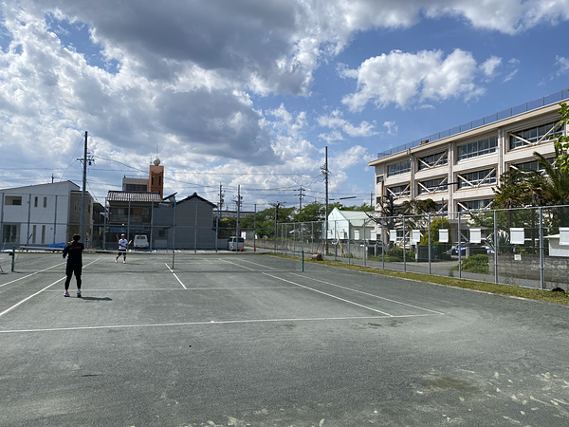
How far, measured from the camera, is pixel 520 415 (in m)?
4.33

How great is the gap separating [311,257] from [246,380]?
94.7ft

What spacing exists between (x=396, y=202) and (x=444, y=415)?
2124 inches

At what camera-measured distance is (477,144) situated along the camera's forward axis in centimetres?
4475

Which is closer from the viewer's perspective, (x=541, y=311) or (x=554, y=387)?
(x=554, y=387)

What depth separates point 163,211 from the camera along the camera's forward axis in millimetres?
52406

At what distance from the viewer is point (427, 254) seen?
890 inches

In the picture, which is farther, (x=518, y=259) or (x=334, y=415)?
(x=518, y=259)

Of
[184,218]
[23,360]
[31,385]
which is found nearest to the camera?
[31,385]

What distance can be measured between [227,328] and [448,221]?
16.7 m

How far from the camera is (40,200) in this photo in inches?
1870

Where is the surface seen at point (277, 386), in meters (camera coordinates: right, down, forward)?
(-0.09, 2.09, 5.02)

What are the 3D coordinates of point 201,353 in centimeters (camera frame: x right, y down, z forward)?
(-128, 215, 641)

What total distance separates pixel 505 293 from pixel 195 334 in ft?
36.9

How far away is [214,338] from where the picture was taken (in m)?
7.40

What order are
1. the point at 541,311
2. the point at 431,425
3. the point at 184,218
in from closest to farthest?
the point at 431,425 → the point at 541,311 → the point at 184,218

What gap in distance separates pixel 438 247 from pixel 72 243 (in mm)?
17473

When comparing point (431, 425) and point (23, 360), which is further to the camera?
point (23, 360)

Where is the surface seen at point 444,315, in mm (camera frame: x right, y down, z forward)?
(3894, 2484, 10148)

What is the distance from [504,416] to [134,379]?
4241 millimetres

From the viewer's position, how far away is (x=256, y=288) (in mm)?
14656

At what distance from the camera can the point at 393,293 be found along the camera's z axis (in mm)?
14328

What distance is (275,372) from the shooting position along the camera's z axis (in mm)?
5555
